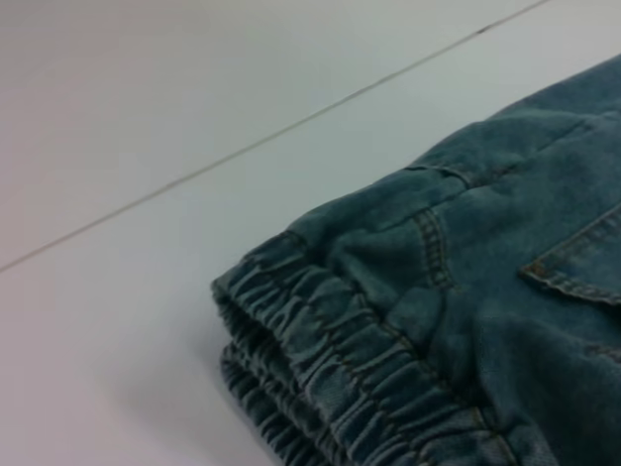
<question>Estimate how far from the lens the gathered waist at <330, 382> is. Give it in centimetres. Write numbers in words.</question>
<answer>twenty-two centimetres</answer>
<question>Now find how far the gathered waist at <330, 382> is from point <253, 391>. Give it in centimetres. Write numbers in words.</question>
<answer>four centimetres</answer>
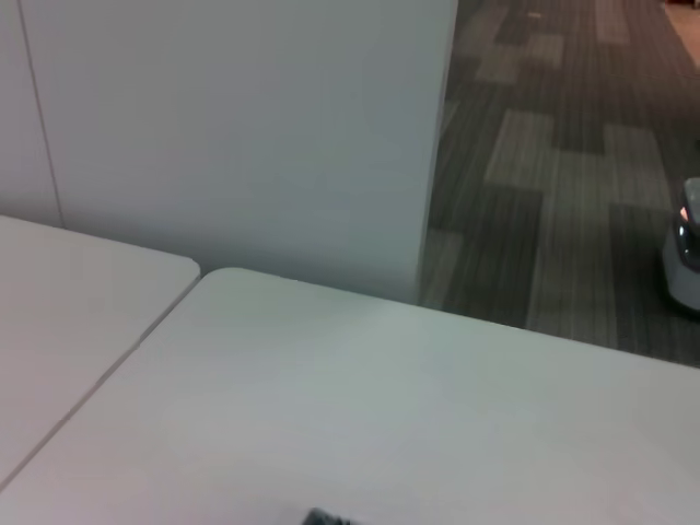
<question>Estimate how far from the lens point <148, 432> is. Give it in centimetres. Write numbers in words.</question>
<answer>forty-eight centimetres</answer>
<question>Now find how far point <492, 179> is from the white wall panel at <240, 130>. Give it in centimetres. Write numbers in words.</question>
<answer>two hundred eighteen centimetres</answer>
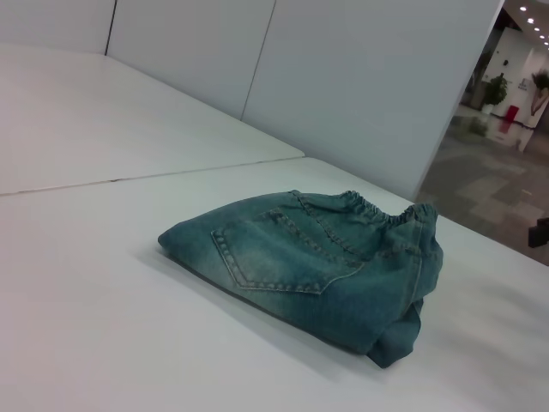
<question>Estimate how far from the lens point <76, 373> is. Give it in centimetres. Write numbers in words.</question>
<answer>thirty-one centimetres</answer>
<question>Now find how far point <415, 168> is from point <462, 219>. Give it in centimetres. Write numbers in words.</question>
<answer>three hundred six centimetres</answer>
